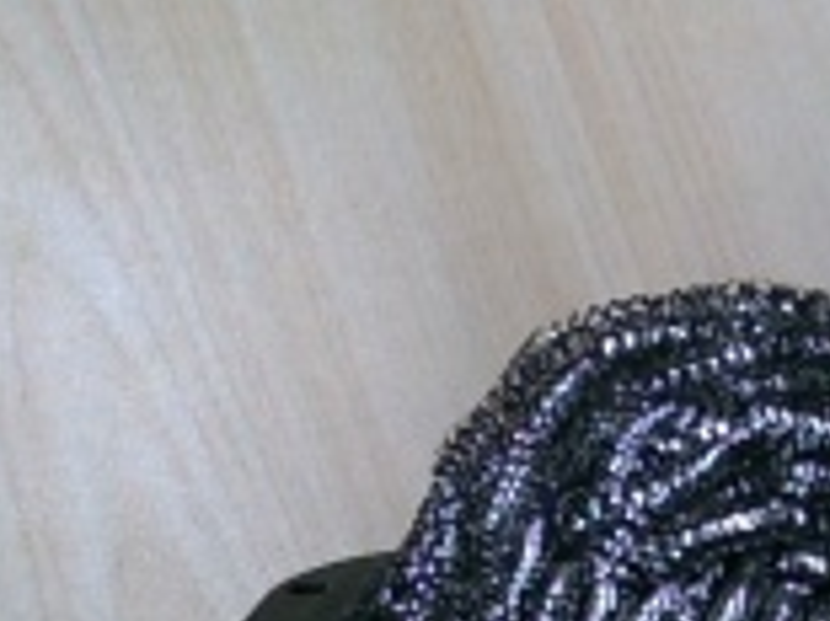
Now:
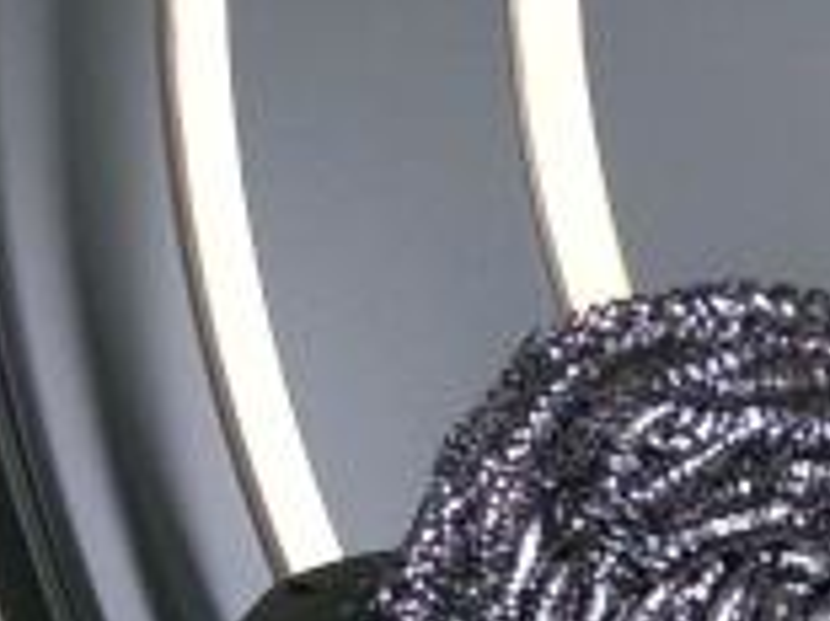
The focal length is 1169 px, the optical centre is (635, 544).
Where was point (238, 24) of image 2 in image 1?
out of view
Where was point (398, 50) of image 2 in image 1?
out of view
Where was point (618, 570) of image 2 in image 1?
moved
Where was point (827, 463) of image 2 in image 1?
moved
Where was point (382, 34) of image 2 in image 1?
out of view
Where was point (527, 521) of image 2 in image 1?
moved
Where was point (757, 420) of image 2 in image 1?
moved
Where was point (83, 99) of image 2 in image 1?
out of view
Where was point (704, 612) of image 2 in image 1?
moved
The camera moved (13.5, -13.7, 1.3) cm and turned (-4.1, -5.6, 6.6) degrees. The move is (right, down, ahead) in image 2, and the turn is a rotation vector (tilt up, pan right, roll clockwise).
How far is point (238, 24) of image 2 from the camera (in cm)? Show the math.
Match in image 1: out of view, so can't triangulate
Depth by eye ≈ 13.3 cm
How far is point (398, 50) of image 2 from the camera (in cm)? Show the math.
Match in image 1: out of view, so can't triangulate
Depth by eye ≈ 13.1 cm
